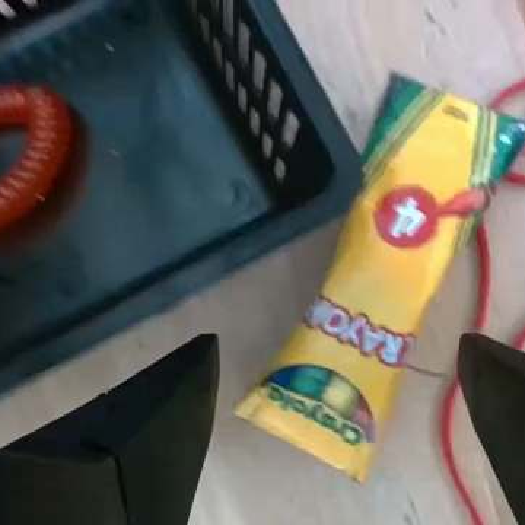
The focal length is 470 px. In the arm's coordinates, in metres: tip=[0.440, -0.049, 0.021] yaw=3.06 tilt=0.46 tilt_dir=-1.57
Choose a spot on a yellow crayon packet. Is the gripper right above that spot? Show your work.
Yellow crayon packet: at (385, 277)
Going straight down, the gripper lands at: (337, 349)
Error right in the picture ~ 0.011 m
Error up in the picture ~ 0.017 m
Picture right, in the arm's axes = (cos(yaw), sin(yaw)) = (cos(3.06), sin(3.06)) = (-0.997, 0.082)
Picture up, in the arm's axes = (-sin(yaw), cos(yaw)) = (-0.082, -0.997)
Move = error right * picture right + error up * picture up = 0.011 * (-0.997, 0.082) + 0.017 * (-0.082, -0.997) = (-0.012, -0.016) m
Target = tip + move = (0.440, -0.049) + (-0.012, -0.016) = (0.428, -0.065) m
Length of the move = sqrt((-0.012)**2 + (-0.016)**2) = 0.02000 m
Lined up (within 0.02 m)? 0.02000 >= 0.02, so no
